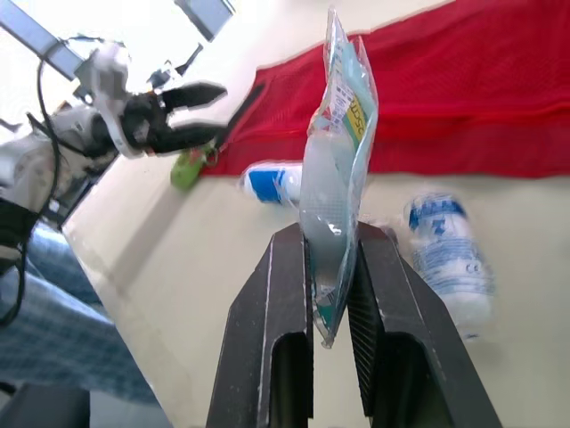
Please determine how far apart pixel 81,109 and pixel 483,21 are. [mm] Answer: 375 millimeters
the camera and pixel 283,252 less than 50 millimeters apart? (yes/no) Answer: no
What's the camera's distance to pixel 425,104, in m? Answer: 0.246 meters
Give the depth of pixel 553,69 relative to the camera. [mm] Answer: 203 millimeters
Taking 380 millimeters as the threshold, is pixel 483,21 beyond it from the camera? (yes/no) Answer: no
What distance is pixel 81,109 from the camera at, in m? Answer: 0.357 meters
